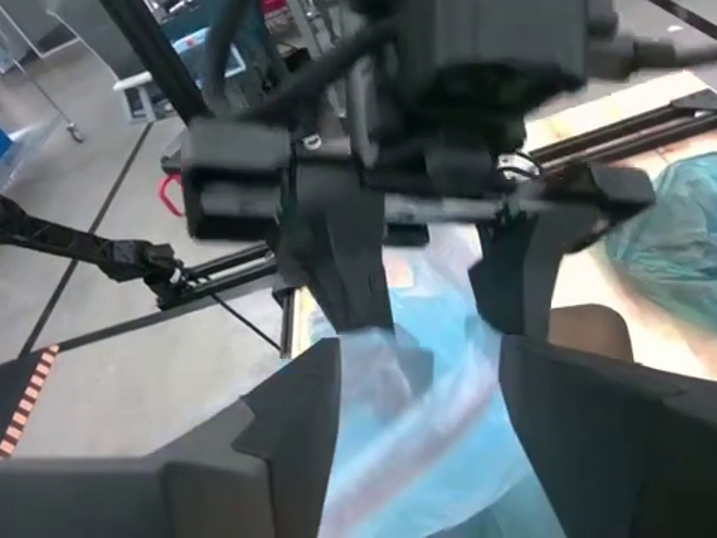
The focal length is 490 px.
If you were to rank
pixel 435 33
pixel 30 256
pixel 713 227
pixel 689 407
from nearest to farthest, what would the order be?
pixel 689 407
pixel 435 33
pixel 713 227
pixel 30 256

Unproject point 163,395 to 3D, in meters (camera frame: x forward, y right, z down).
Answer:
(1.926, -0.769, 0.499)

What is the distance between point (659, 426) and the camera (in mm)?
61

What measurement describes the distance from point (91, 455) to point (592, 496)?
2.166 meters

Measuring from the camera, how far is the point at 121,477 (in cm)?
3.6

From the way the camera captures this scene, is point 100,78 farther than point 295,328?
Yes

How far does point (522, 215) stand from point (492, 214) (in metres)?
0.016

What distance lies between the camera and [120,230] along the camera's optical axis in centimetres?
296.6

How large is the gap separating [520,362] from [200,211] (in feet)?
0.403

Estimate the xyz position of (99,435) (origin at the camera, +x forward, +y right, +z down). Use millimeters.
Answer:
(1906, -1012, 652)

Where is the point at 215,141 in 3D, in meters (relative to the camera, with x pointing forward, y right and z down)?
(0.154, -0.045, -0.040)

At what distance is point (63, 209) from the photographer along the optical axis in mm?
3474

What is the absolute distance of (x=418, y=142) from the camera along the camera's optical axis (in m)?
0.180

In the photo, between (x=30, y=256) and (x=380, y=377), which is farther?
(x=30, y=256)

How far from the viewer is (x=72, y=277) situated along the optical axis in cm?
283.8

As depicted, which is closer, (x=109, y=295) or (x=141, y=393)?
(x=141, y=393)

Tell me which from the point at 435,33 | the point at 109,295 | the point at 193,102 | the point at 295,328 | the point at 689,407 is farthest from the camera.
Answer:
the point at 109,295

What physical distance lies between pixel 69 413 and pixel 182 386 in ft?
1.853

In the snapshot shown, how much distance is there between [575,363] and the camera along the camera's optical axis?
0.080 meters

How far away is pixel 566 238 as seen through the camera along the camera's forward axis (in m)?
0.184

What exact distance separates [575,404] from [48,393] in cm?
260.4

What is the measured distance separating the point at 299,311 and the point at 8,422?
204.7 cm

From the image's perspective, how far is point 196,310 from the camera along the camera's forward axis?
86.93 inches
